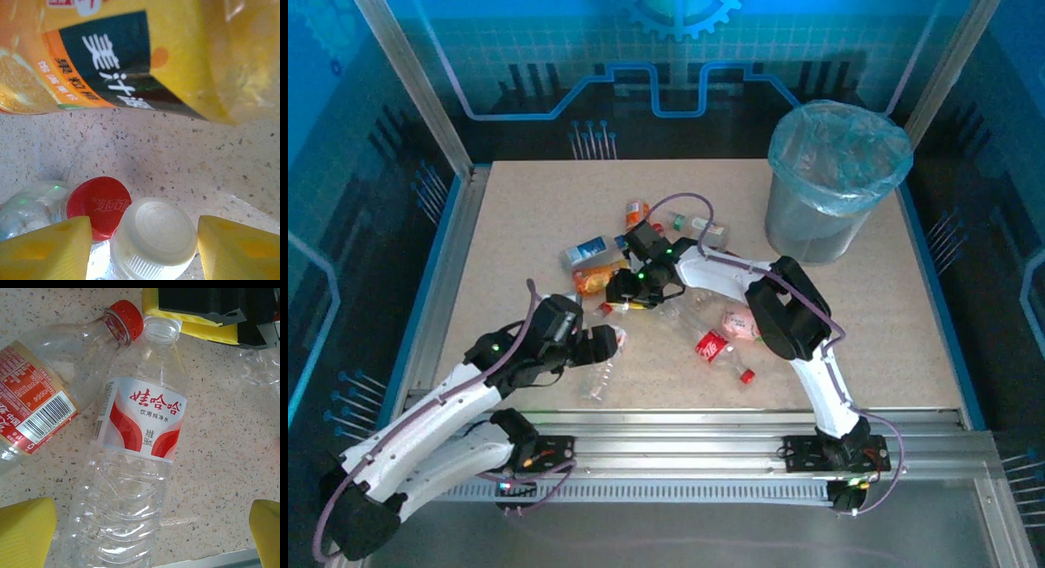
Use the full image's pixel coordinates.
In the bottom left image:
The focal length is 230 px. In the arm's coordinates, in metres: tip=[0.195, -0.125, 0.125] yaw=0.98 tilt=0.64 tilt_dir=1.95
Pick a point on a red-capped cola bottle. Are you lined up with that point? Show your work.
Red-capped cola bottle: pixel (17, 410)
Spot straight below the gripper: (115, 482)
Gap right in the picture ≈ -0.058 m
Gap up in the picture ≈ 0.045 m
Picture right, in the arm's axes = (cos(yaw), sin(yaw)) = (cos(0.98), sin(0.98)) = (0.557, 0.830)
Picture up, in the arm's axes = (-sin(yaw), cos(yaw)) = (-0.830, 0.557)
Move = gap right × picture right + gap up × picture up = -0.058 × (0.557, 0.830) + 0.045 × (-0.830, 0.557) = (-0.070, -0.023) m
Goal = tip + move = (0.195, -0.125) + (-0.070, -0.023) = (0.125, -0.148) m
Length of the move = √((-0.070)² + (-0.023)²) = 0.074 m
Lined up (within 0.02 m)? 0.074 ≥ 0.02, so no
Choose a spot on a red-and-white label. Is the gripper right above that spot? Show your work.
Red-and-white label: pixel (137, 439)
Spot straight below the gripper: (115, 482)
Gap right in the picture ≈ 0.012 m
Gap up in the picture ≈ 0.029 m
Picture right, in the arm's axes = (cos(yaw), sin(yaw)) = (cos(0.98), sin(0.98)) = (0.557, 0.830)
Picture up, in the arm's axes = (-sin(yaw), cos(yaw)) = (-0.830, 0.557)
Move = gap right × picture right + gap up × picture up = 0.012 × (0.557, 0.830) + 0.029 × (-0.830, 0.557) = (-0.017, 0.026) m
Goal = tip + move = (0.195, -0.125) + (-0.017, 0.026) = (0.178, -0.099) m
Length of the move = √((-0.017)² + 0.026²) = 0.031 m
Lined up (within 0.02 m)? 0.031 ≥ 0.02, so no
